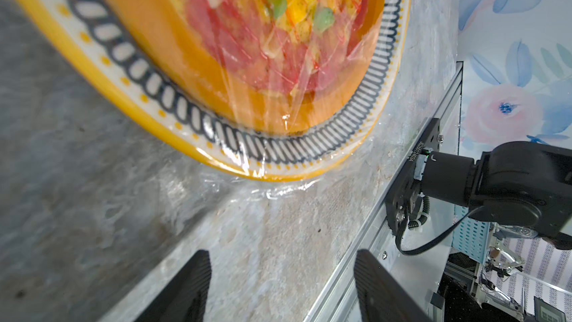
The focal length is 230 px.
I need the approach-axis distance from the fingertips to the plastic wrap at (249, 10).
~5.3 cm

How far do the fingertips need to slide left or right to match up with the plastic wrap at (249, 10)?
left 1.6 cm

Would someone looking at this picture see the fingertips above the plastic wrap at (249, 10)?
no

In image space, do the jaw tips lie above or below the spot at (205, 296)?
above

